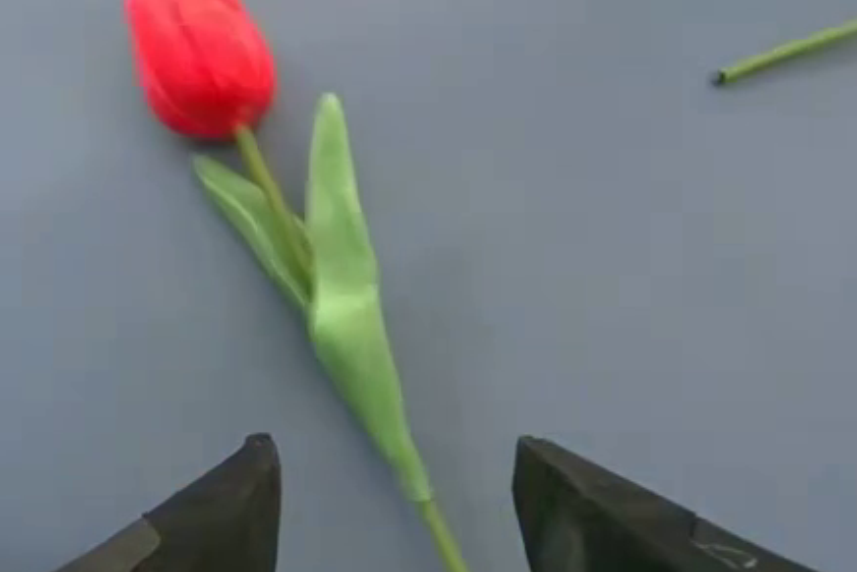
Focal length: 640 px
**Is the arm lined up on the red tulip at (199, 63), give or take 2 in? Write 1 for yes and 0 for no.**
0

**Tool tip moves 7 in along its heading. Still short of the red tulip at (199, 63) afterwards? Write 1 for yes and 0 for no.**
0

